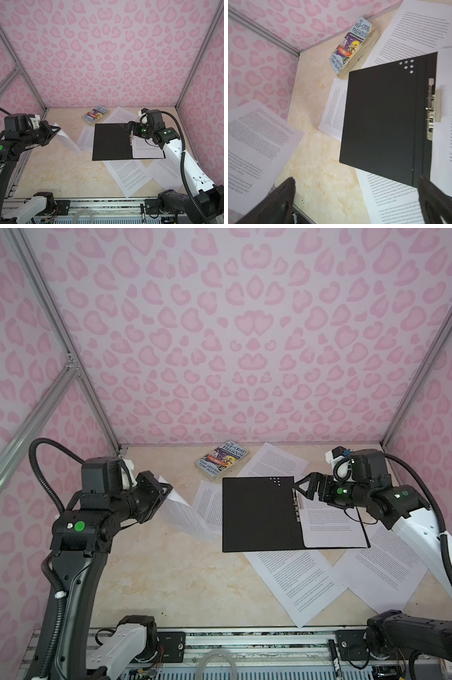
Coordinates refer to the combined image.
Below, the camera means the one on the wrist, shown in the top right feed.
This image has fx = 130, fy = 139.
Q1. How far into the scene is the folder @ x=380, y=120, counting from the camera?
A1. It's about 36.6 cm away.

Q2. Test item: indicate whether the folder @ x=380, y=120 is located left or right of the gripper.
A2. Right for the folder @ x=380, y=120.

